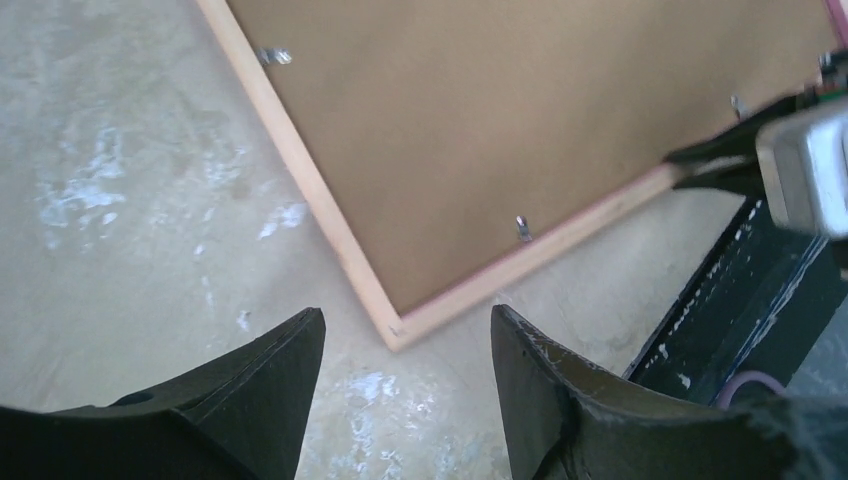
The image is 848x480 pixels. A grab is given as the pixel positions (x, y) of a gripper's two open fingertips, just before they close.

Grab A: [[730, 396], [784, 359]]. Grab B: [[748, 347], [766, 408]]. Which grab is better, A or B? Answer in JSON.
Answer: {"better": "B", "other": "slips"}

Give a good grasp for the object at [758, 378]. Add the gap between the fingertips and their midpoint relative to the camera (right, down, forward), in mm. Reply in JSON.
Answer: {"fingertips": [[753, 402], [757, 358]], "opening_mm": 35, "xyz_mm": [255, 107, 333]}

